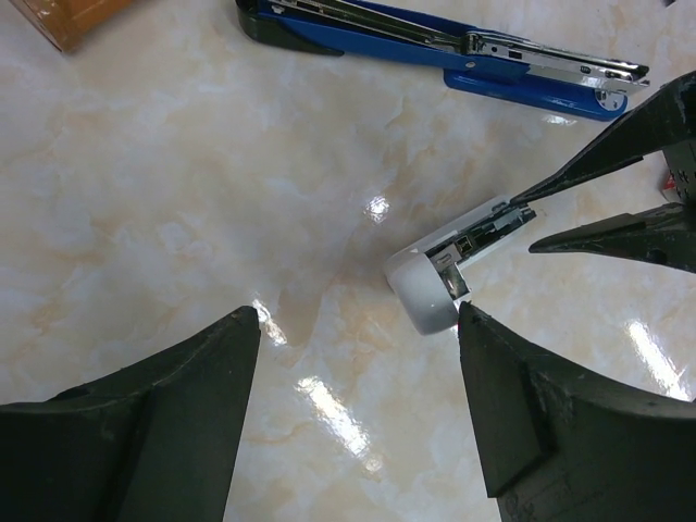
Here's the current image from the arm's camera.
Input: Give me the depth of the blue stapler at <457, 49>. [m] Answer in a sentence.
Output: The blue stapler at <457, 49> appears at a camera distance of 0.267 m.
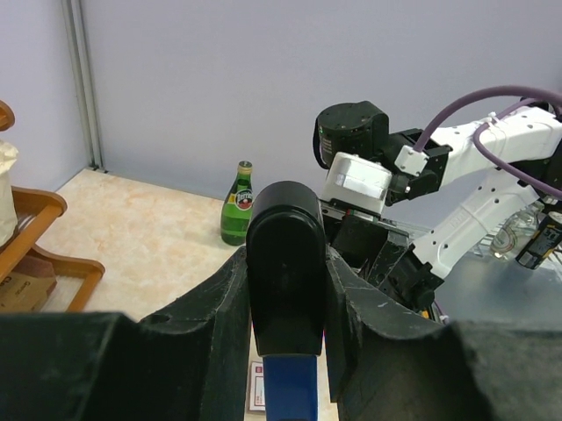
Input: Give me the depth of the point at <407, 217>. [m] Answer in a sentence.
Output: The point at <407, 217> appears at a camera distance of 0.918 m.
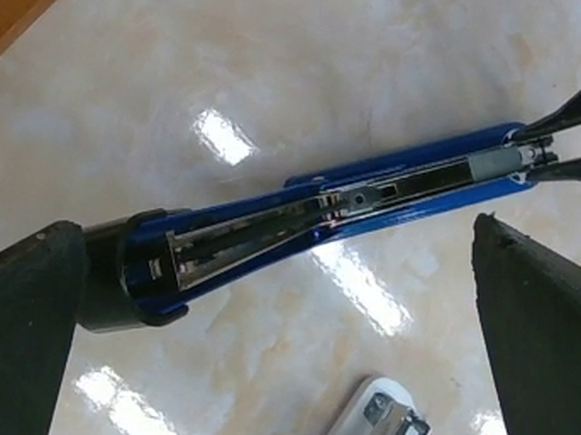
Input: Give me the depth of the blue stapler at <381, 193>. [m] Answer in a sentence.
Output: The blue stapler at <381, 193> appears at a camera distance of 0.289 m.
